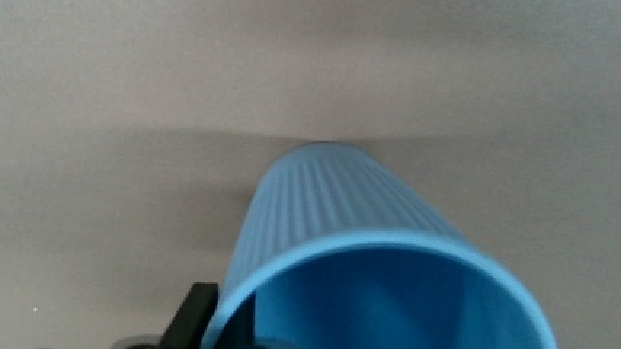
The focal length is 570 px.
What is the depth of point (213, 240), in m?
0.24
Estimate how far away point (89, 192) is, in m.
0.23
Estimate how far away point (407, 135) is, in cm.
22.2
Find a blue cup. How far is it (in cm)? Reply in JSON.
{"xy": [352, 268], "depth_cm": 23.8}
